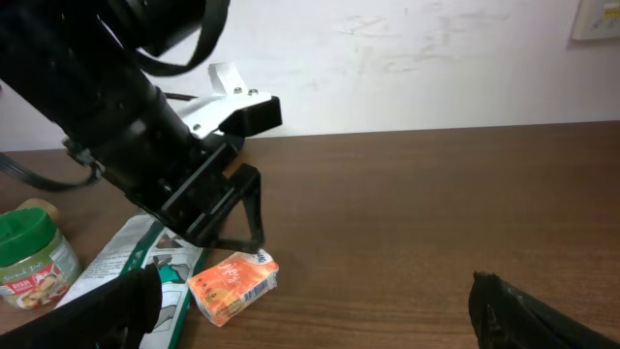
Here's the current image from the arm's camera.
Input: How much lateral travel brings the tool tip in line with the orange packet?
a. right by 7 cm
b. left by 7 cm
Output: b
Input: What distance separates the orange packet from the camera?
a. 20 cm
b. 29 cm
Output: b
